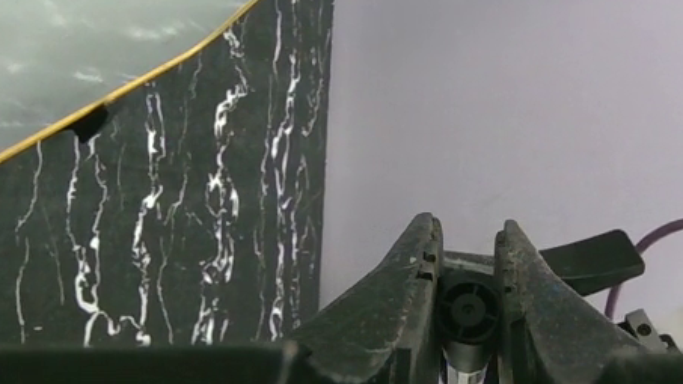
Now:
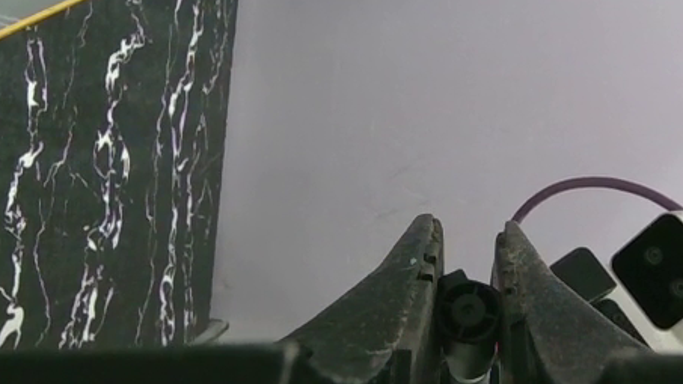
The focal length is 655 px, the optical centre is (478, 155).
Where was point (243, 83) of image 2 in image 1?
[339, 125]
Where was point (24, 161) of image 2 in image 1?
[147, 203]
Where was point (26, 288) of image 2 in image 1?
[152, 317]
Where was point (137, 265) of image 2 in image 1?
[249, 298]
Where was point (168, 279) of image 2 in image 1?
[277, 311]
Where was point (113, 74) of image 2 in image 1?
[221, 122]
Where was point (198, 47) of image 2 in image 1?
[296, 93]
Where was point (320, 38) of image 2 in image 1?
[408, 77]
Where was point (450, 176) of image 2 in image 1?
[540, 203]
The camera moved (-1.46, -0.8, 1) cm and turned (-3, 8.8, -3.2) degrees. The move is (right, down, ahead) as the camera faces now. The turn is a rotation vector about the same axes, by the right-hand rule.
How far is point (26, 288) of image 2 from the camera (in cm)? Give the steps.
Same point in image 1: (152, 317)
Lens distortion: too large to triangulate
Estimated depth ≈ 39.7 cm
